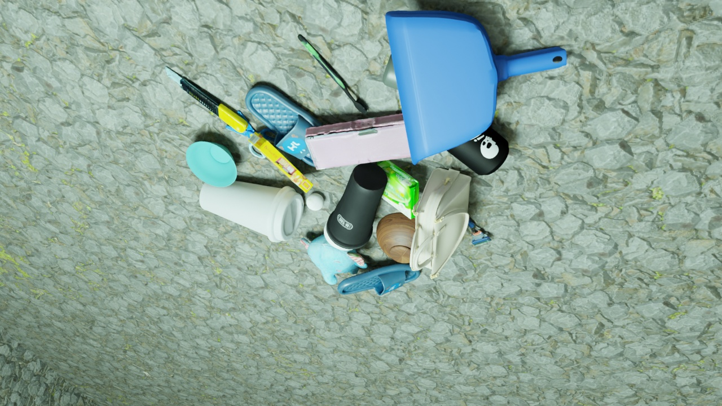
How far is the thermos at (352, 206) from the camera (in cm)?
110.3
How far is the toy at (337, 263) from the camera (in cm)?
130.0
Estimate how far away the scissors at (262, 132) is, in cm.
111.0
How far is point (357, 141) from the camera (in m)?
0.973
